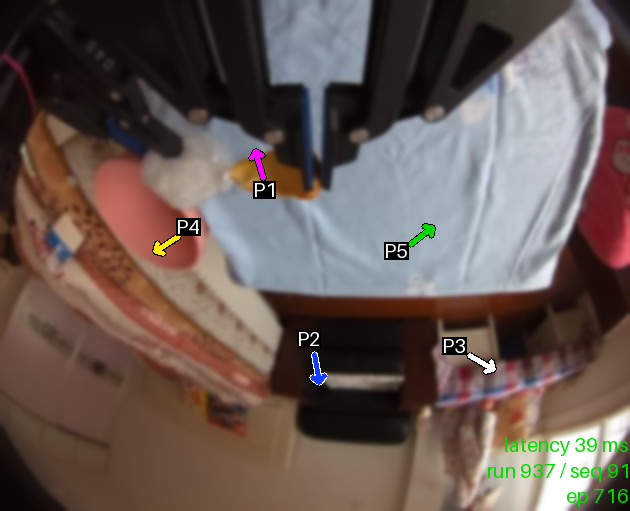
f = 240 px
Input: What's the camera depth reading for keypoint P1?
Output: Close to 23.1 cm.
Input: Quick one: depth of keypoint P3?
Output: 94.6 cm from the camera.
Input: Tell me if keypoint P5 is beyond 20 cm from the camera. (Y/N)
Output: Y
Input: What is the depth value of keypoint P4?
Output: About 37.8 cm from the camera.
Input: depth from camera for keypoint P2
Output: That's 146.4 cm.
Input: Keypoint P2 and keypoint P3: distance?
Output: Estimated: 112.8 cm.
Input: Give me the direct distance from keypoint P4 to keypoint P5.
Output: Looks like 45.1 cm.
